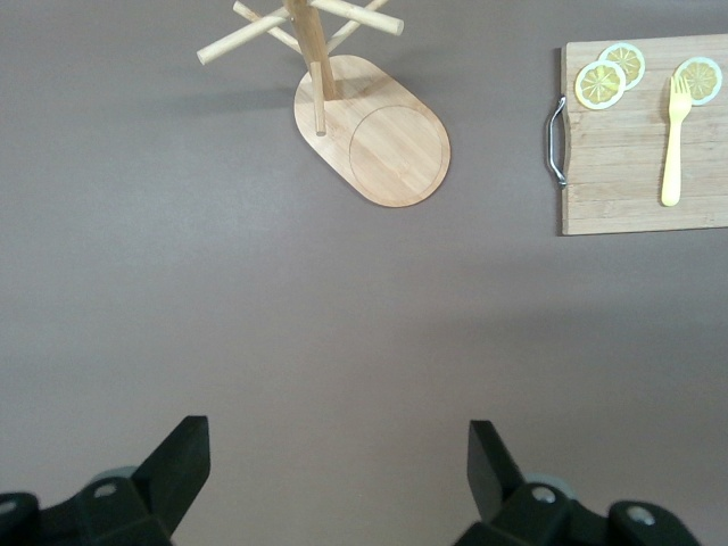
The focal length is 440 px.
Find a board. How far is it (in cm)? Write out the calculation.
Position in the image: (636, 171)
Edge pixels: (634, 40), (643, 231)
Span in pixels = √((643 − 634)² + (231 − 40)²) = 191 px
True span ≈ 23.7 cm
Depth = focal length × true span ÷ span in pixels = 440 × 23.7 ÷ 191 = 54.6 cm
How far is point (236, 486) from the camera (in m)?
0.618
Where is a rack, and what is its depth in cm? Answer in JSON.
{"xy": [387, 142], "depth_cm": 56.1}
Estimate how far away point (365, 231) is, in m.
0.583
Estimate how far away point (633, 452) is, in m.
0.615
